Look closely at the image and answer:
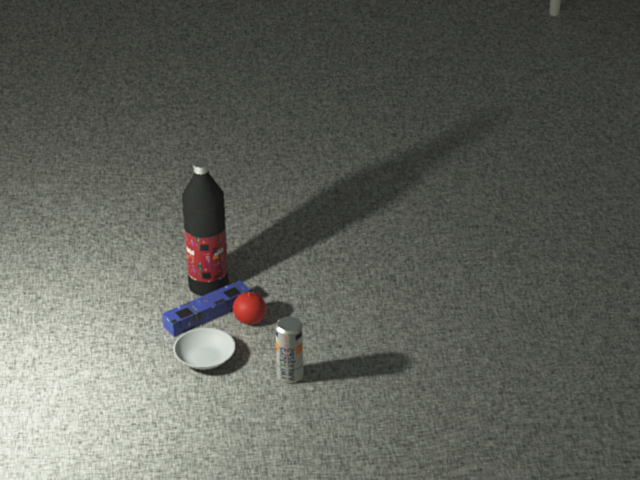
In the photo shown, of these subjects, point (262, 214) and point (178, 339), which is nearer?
point (178, 339)

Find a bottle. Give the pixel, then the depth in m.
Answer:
(205, 232), 3.207 m

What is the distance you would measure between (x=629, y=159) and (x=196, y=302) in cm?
117.4

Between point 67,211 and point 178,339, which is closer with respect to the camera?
point 178,339

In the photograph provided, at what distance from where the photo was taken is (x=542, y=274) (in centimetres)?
335.8

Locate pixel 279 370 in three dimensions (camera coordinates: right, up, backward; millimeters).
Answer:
(-81, -260, -3062)

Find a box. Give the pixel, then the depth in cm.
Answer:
(203, 309), 321.0 cm

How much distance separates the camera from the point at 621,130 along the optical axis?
3841 millimetres

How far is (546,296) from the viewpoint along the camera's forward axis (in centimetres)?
329.4

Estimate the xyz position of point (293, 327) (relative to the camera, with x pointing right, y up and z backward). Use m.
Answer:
(-0.052, -0.171, -3.004)

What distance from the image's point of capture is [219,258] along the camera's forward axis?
326.0 centimetres

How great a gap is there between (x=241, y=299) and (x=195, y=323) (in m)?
0.110

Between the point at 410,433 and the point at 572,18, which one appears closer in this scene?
the point at 410,433

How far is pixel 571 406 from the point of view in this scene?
3008 millimetres

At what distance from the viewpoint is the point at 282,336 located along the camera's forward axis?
9.849 ft

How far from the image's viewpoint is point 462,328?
320.9 cm

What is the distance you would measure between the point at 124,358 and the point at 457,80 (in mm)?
1360

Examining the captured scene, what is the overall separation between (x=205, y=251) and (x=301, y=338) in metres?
0.341

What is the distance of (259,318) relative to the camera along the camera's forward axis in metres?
3.201
